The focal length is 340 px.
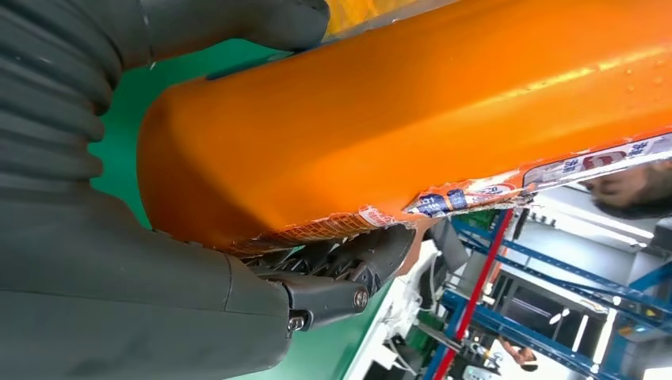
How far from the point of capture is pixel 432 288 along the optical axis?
116.3 centimetres
